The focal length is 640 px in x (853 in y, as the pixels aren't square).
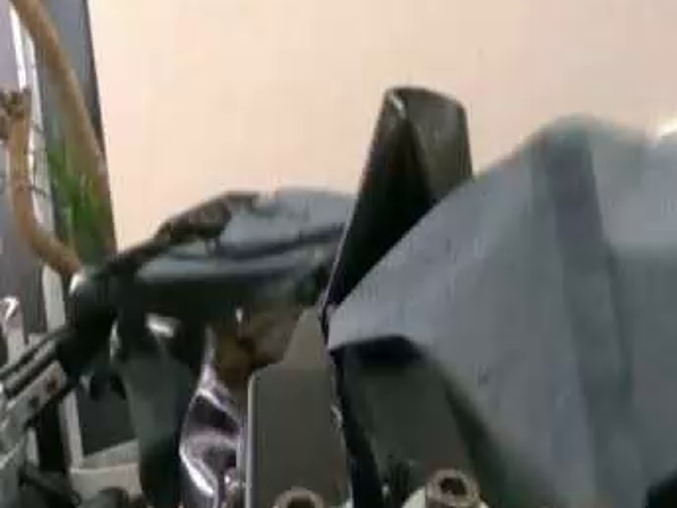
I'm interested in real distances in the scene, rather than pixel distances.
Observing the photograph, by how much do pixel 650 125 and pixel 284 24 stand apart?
1.053ft

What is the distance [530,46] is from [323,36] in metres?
0.185

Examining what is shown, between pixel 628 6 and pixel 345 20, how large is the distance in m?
0.225

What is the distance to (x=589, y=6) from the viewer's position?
0.469 metres

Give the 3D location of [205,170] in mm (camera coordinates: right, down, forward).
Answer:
(-144, -67, 684)

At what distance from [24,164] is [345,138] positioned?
0.826 m

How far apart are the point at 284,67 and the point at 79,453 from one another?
1024 millimetres

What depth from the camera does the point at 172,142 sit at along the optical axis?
71.1cm

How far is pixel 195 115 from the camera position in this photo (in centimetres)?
68.9

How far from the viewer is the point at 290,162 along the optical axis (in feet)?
2.031

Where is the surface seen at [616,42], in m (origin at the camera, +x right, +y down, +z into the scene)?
(0.182, -0.103, 0.459)

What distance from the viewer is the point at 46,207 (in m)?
1.237

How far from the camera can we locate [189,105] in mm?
693

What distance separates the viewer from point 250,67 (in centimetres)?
64.4

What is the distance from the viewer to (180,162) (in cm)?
70.6

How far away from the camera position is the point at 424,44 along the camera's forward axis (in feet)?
1.767

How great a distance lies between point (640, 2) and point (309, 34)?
0.883ft

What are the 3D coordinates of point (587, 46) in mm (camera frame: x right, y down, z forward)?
(167, -104, 470)
